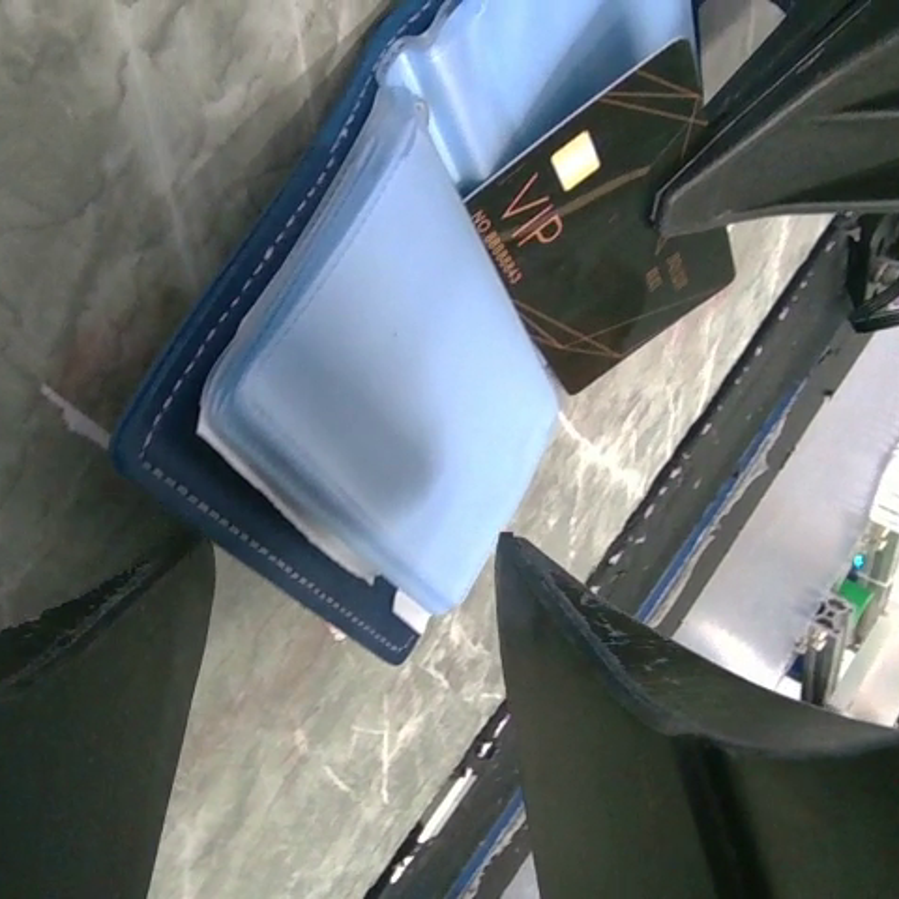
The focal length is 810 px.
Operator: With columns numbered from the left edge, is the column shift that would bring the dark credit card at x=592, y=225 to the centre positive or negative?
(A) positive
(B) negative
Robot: (B)
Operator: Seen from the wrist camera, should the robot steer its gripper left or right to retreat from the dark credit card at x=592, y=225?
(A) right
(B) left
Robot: (B)
